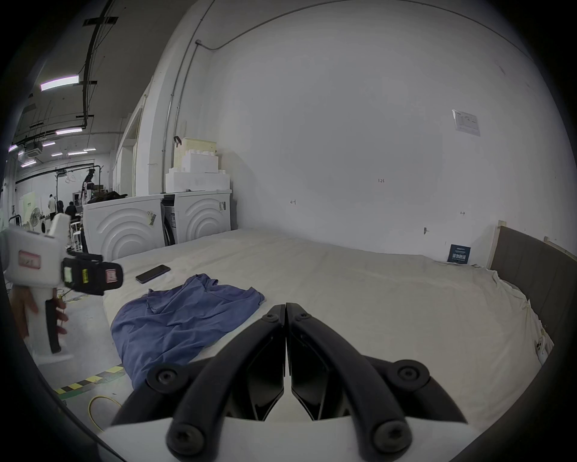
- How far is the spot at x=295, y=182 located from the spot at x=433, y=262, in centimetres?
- 112 centimetres
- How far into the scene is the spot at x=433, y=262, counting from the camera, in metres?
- 0.77 metres
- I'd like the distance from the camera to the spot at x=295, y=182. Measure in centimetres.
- 129 centimetres
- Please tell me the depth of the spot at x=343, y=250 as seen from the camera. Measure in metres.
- 1.00 metres
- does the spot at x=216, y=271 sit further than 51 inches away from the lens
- No
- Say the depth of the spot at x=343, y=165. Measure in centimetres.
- 108 centimetres
